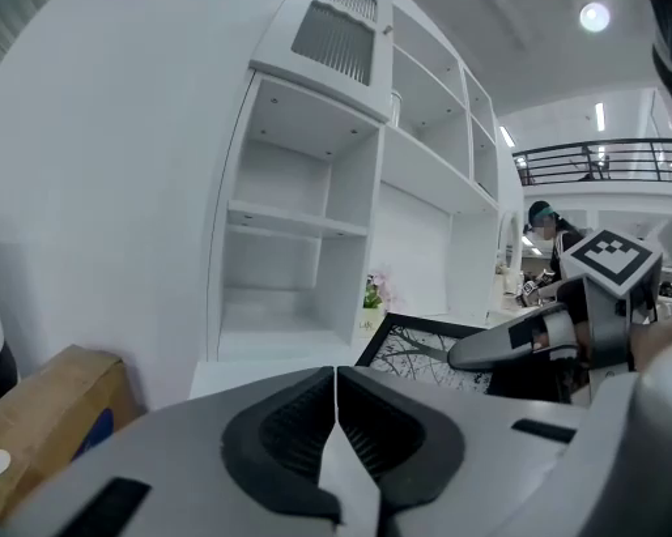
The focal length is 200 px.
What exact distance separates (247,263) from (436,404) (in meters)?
0.517

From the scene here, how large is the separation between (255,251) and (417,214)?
25.63 inches

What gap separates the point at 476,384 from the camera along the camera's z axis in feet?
0.441

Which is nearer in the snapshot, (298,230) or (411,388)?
(411,388)

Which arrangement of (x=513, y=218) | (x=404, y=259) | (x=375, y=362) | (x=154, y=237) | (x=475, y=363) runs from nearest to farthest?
(x=475, y=363), (x=375, y=362), (x=154, y=237), (x=404, y=259), (x=513, y=218)

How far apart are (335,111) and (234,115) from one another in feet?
0.642

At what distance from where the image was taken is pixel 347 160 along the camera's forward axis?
1.567 ft

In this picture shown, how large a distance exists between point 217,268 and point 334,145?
41.3 cm

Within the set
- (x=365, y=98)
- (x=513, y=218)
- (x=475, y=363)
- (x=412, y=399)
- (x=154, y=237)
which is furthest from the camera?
(x=513, y=218)

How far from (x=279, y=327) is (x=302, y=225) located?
24.4cm

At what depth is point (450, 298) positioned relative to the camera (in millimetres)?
885

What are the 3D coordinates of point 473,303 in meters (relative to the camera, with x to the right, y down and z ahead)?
(0.622, 0.157, 0.782)

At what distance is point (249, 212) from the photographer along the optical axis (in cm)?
27.6

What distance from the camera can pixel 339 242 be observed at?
473mm

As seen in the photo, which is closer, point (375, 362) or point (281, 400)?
point (281, 400)

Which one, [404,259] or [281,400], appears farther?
[404,259]

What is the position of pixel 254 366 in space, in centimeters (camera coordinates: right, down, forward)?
(-12.9, 15.5, 27.9)

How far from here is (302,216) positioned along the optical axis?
31.5 centimetres

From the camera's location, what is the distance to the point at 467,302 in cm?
81.1

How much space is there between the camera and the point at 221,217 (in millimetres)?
256

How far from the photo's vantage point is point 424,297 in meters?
0.836

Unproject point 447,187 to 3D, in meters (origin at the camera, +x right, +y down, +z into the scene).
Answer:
(0.393, -0.287, 0.619)

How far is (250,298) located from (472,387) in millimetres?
504
